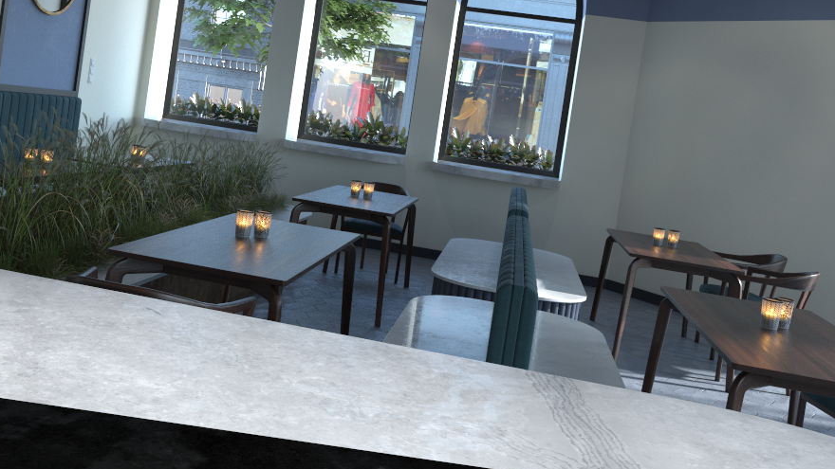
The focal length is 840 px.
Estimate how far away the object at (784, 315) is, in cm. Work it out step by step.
Edges: (784, 297), (787, 330)
Real span ≈ 13.8 cm
Span in the image = √((787 - 784)² + (330 - 297)²) = 33 px
Distance = focal length · real span / span in the image = 840 · 13.8 / 33 = 351.3 cm
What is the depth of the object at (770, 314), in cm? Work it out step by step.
Edges: (772, 297), (772, 330)
Real span ≈ 13.4 cm
Span in the image = 330 - 297 = 33 px
Distance = focal length · real span / span in the image = 840 · 13.4 / 33 = 341.1 cm
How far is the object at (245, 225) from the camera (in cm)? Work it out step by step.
Edges: (245, 209), (243, 238)
Real span ≈ 13.4 cm
Span in the image = √((245 - 243)² + (238 - 209)²) = 29 px
Distance = focal length · real span / span in the image = 840 · 13.4 / 29 = 388.1 cm
